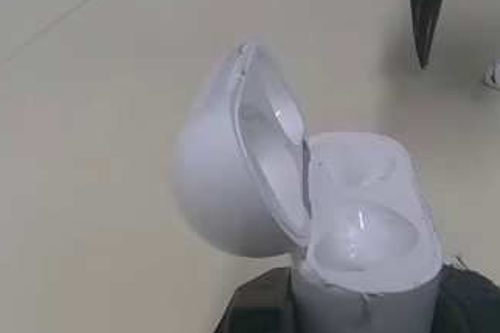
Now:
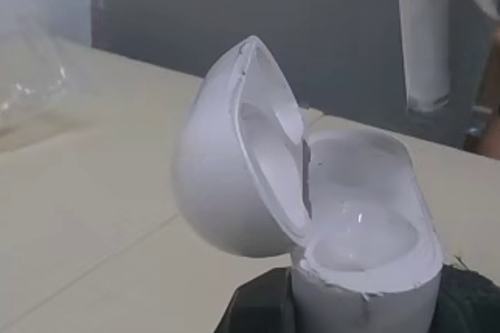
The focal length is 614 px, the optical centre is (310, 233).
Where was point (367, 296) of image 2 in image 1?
moved
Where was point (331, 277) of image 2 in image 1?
moved
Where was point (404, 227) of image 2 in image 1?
moved
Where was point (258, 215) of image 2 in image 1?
moved
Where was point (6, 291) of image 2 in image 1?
out of view
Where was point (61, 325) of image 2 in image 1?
out of view
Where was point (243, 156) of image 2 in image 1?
moved
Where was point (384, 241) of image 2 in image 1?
moved
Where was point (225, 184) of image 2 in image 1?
moved
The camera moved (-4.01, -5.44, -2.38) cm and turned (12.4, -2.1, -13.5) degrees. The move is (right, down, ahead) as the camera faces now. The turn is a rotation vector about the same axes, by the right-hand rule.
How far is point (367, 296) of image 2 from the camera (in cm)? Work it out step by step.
In image 1: it moved, so can't triangulate
Depth ≈ 7.4 cm
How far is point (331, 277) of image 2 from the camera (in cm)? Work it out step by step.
In image 1: it moved, so can't triangulate
Depth ≈ 7.7 cm
